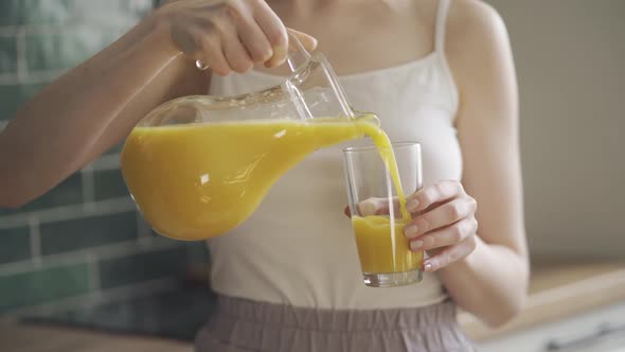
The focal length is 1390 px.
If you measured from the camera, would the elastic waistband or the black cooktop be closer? the elastic waistband
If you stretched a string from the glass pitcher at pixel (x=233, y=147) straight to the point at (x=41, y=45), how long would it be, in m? 0.99m
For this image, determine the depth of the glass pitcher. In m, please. 1.33m
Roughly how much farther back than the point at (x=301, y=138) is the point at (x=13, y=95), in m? 0.86m
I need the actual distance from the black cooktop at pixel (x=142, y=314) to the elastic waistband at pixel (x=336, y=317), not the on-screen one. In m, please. 0.70m
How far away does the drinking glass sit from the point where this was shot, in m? 1.38m
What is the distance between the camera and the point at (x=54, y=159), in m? 1.45m
